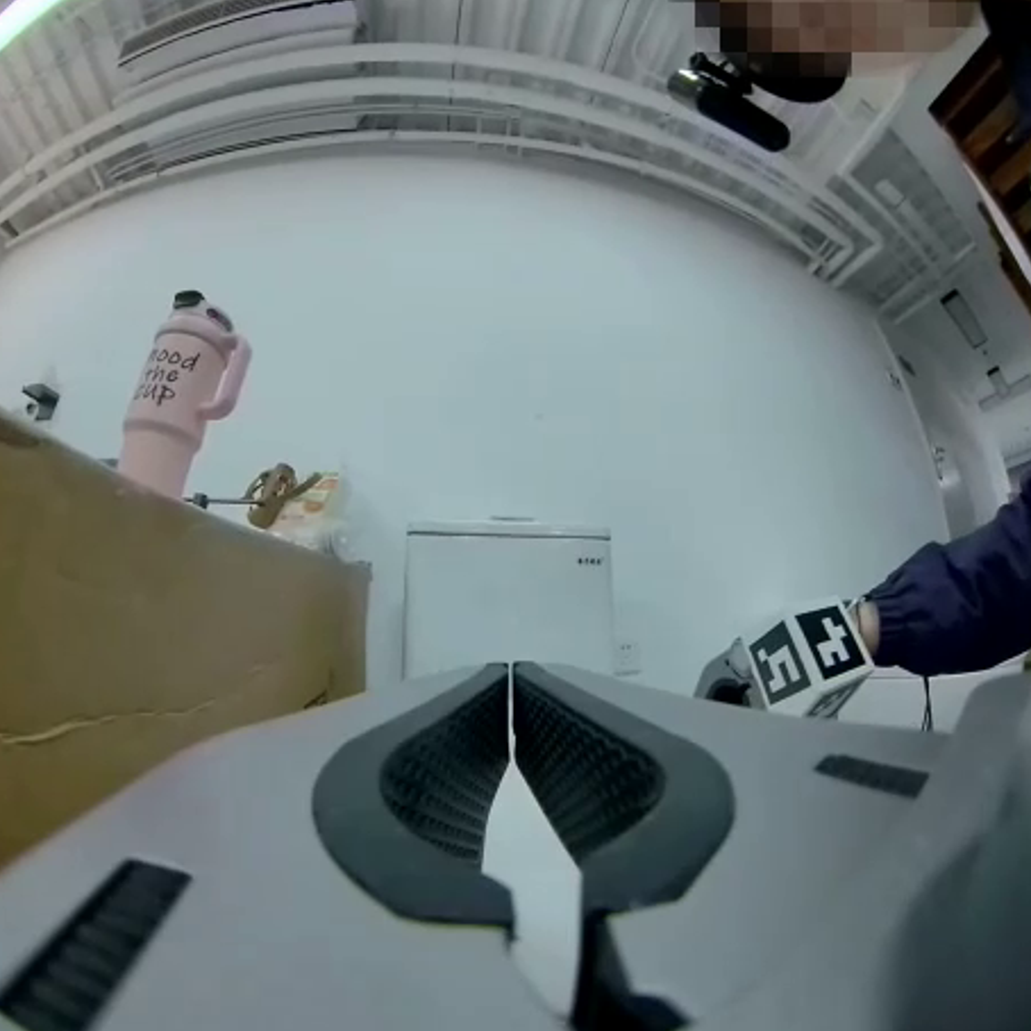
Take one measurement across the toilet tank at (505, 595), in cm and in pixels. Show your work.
Actual size ≈ 35.2 cm
Edges: (405, 598), (614, 593)
Size in pixels = √((614 - 405)² + (598 - 593)²) = 209 px
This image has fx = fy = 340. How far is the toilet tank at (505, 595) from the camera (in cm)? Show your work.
Distance from the camera = focal length · actual size / size in pixels = 340 · 35.2 / 209 = 57.3 cm
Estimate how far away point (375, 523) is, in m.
0.751
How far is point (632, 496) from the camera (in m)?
0.895
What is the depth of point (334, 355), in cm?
83.4
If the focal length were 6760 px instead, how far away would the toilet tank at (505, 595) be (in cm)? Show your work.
Distance from the camera = focal length · actual size / size in pixels = 6760 · 35.2 / 209 = 1138.5 cm
